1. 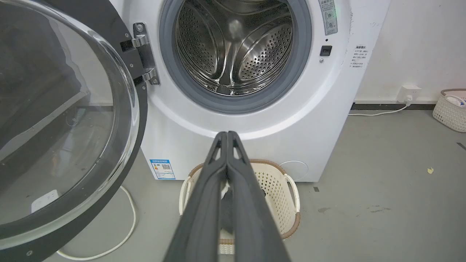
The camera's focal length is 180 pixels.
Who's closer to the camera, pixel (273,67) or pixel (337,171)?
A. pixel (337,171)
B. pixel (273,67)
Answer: B
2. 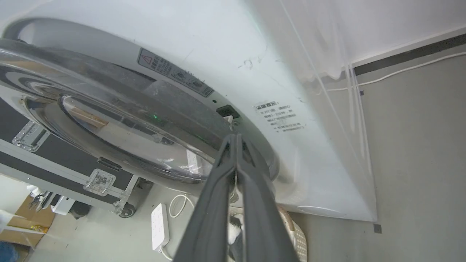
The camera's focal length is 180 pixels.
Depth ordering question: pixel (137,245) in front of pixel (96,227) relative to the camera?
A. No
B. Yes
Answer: B
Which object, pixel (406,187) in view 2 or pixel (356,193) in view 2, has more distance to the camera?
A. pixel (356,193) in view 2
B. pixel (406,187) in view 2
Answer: B
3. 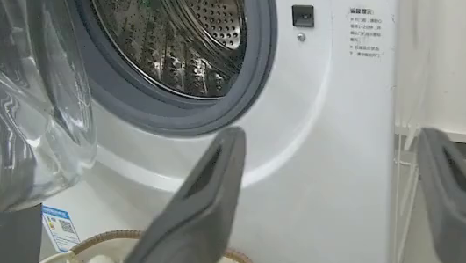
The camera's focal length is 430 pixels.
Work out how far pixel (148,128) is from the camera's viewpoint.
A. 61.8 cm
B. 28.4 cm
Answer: A
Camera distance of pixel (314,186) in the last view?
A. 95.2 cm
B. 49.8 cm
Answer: B
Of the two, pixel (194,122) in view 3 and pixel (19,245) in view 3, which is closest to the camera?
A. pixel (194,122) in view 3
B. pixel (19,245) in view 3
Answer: B
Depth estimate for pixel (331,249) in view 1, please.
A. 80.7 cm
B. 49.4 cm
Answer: B
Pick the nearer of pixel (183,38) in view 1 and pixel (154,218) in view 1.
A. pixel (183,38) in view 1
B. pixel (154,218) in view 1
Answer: A
